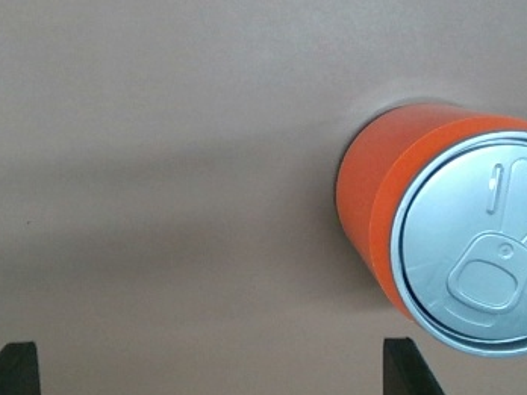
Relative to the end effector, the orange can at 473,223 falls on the right.
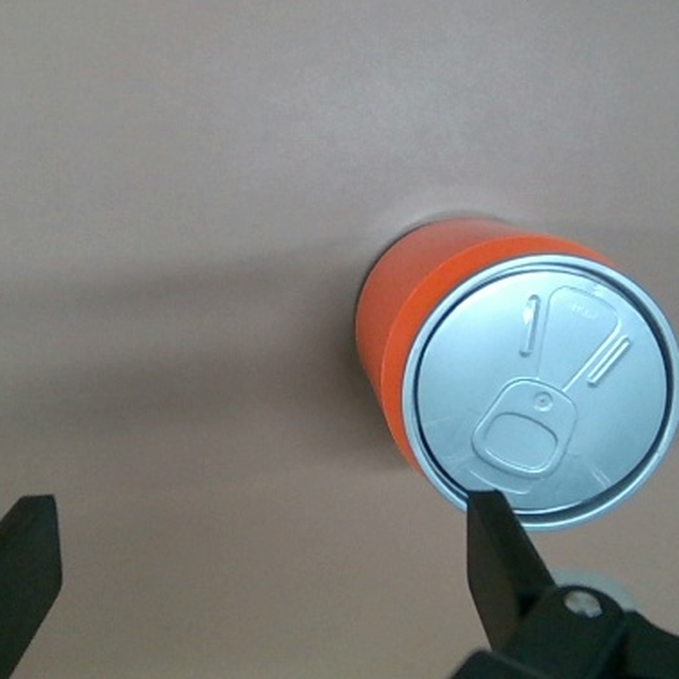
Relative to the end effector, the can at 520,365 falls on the right.
